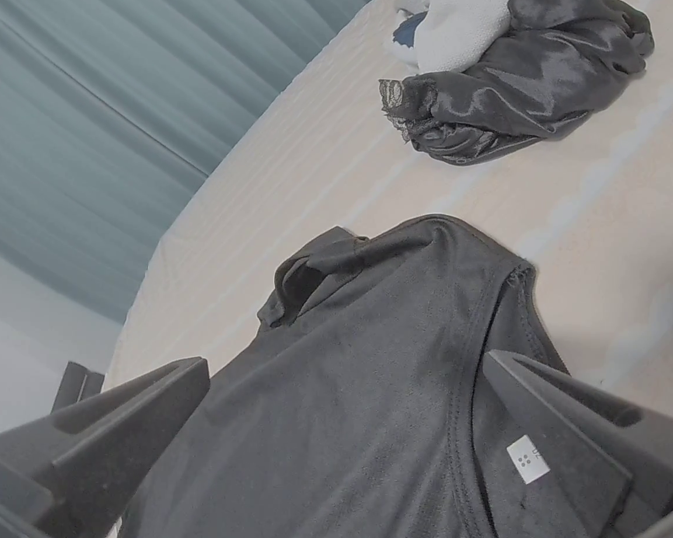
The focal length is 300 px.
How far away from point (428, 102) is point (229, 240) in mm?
447

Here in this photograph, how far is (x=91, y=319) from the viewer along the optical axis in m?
2.04

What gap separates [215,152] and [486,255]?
1593mm

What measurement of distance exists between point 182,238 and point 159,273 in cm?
15.7

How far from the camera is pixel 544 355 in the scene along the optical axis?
0.426ft

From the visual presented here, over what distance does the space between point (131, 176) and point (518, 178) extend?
183.7 centimetres

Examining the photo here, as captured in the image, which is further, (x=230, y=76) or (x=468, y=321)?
(x=230, y=76)

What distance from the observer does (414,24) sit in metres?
0.26

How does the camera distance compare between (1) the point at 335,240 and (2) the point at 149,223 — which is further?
(2) the point at 149,223

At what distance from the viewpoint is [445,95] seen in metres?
0.20

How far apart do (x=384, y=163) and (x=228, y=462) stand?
330mm

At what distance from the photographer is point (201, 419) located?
1.026ft

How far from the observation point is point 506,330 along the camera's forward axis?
0.483 feet

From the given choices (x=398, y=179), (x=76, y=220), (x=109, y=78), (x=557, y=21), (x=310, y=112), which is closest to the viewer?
(x=557, y=21)

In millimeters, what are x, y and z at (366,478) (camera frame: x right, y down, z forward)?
(17, 123, 163)

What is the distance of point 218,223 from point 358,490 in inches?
24.47

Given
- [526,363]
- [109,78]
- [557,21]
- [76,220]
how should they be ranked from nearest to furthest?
[526,363], [557,21], [109,78], [76,220]

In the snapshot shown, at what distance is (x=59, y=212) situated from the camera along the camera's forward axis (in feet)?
4.81

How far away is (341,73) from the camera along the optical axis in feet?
1.87

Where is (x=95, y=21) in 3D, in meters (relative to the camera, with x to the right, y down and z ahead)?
(-1.143, -1.075, 0.857)

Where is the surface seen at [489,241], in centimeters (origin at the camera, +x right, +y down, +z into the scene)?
(9.5, -1.5, 17.6)

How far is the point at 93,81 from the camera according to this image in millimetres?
1046

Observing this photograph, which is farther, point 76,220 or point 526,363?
point 76,220
